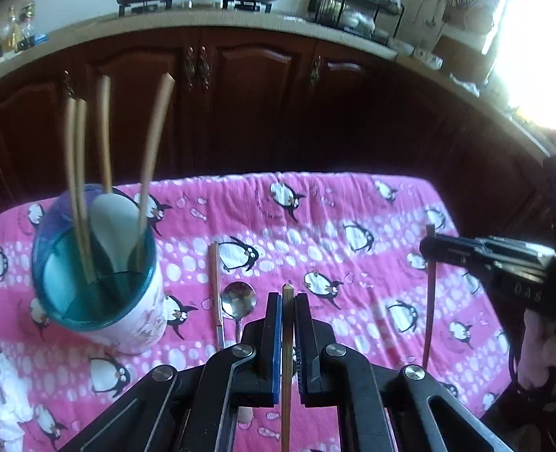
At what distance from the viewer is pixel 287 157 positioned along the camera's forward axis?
43.11 inches

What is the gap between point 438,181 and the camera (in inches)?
32.58

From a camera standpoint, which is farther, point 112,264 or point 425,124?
point 425,124

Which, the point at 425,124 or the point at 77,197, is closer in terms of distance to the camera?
the point at 77,197

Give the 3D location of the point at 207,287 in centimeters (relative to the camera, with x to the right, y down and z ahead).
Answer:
(-8.5, 7.4, 29.4)

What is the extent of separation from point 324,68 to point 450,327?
36.03 inches

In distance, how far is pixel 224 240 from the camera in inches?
13.38

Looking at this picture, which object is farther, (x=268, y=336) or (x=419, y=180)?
(x=419, y=180)

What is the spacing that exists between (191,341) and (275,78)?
2.793 ft

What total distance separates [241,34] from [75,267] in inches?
30.59

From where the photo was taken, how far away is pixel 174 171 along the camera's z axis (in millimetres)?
921

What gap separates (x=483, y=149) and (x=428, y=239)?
0.782 meters

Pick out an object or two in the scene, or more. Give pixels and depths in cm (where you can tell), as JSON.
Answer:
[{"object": "crumpled white tissue", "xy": [3, 401]}, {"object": "thin wooden chopstick", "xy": [287, 389]}, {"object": "pink penguin cloth", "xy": [351, 202], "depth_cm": 40.1}, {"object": "metal spoon", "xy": [238, 298], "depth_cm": 28.5}, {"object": "wooden handle", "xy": [215, 293], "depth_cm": 28.8}, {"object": "floral cup", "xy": [98, 285], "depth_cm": 19.8}]

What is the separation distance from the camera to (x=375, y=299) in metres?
0.323

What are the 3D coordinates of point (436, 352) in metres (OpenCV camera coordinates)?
(0.222, 0.174, 0.275)

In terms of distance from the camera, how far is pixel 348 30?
1002mm

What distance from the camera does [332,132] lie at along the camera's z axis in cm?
107.8

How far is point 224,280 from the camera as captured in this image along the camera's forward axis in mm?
305
